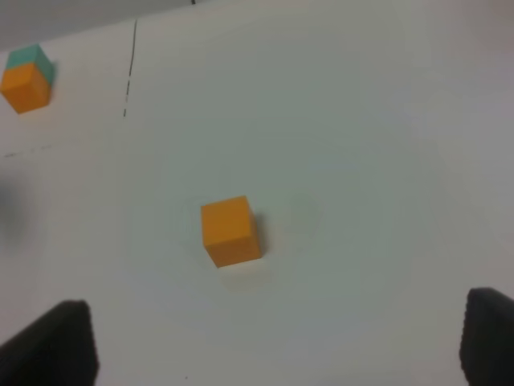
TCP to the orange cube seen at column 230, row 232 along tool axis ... 0.242 m
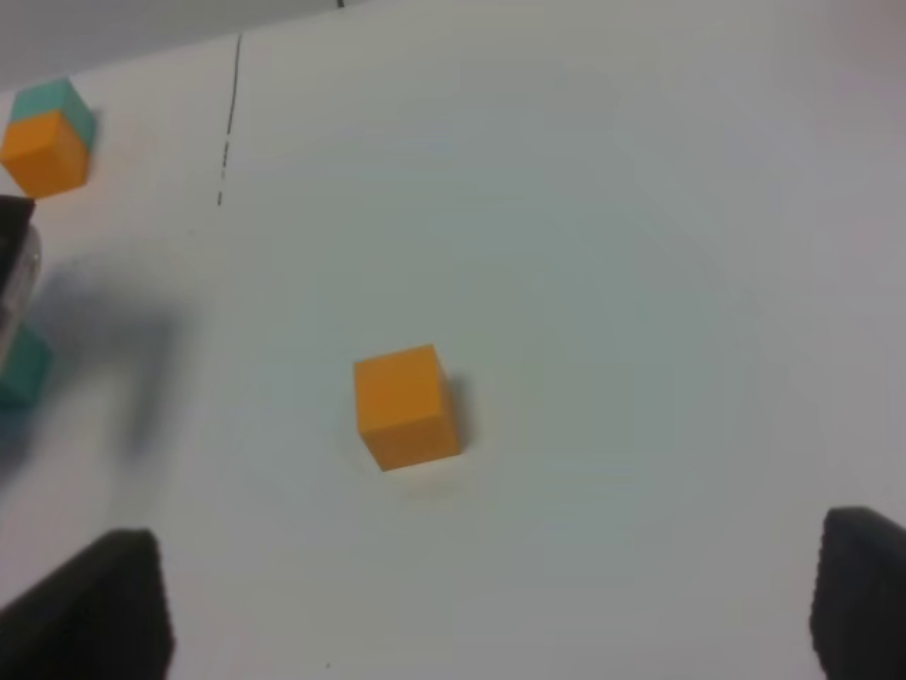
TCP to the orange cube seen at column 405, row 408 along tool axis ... 0.242 m
